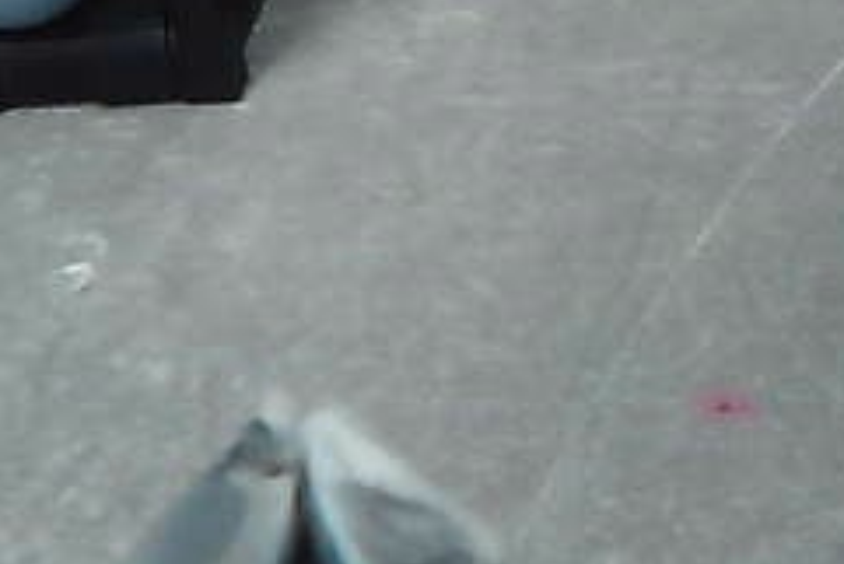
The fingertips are 12 cm off the table.
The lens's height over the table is 21 cm.
